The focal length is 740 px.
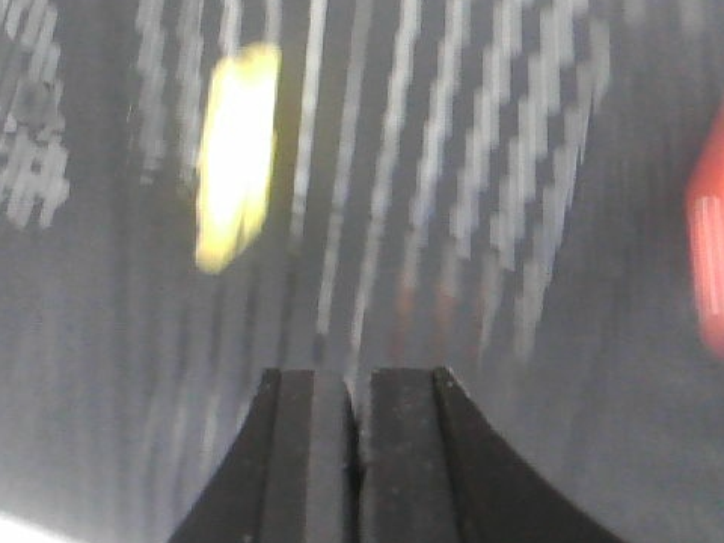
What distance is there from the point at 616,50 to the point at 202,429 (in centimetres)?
26.7

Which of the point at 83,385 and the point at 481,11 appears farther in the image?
the point at 83,385

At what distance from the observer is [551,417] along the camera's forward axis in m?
0.327

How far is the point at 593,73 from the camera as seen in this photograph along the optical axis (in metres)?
0.265

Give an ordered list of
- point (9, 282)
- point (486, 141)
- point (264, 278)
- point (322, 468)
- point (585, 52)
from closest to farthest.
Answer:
point (322, 468) → point (585, 52) → point (486, 141) → point (264, 278) → point (9, 282)

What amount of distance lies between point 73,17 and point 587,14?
21.0 centimetres

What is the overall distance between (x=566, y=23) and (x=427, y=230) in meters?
0.095

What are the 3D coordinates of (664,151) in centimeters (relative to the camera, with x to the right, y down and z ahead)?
(10.7, -4.3, 26.8)

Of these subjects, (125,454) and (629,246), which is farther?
(125,454)

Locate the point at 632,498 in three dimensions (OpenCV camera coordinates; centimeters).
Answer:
(11.6, 9.7, 33.4)

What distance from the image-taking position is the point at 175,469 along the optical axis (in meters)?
0.411

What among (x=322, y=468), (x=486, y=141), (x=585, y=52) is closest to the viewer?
(x=322, y=468)

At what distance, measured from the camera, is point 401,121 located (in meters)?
0.292

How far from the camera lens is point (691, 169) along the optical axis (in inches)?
10.55

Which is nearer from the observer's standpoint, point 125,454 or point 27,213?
point 27,213

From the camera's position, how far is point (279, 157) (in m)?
0.314

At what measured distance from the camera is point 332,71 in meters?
0.292

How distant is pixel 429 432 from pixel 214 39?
243 mm

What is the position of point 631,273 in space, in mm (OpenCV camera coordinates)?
(103, 1, 290)

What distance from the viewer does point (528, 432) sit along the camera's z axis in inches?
13.12

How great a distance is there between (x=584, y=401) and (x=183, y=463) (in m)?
0.212

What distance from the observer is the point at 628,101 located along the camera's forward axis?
26.5 centimetres

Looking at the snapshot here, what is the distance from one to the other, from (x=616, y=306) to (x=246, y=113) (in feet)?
0.549
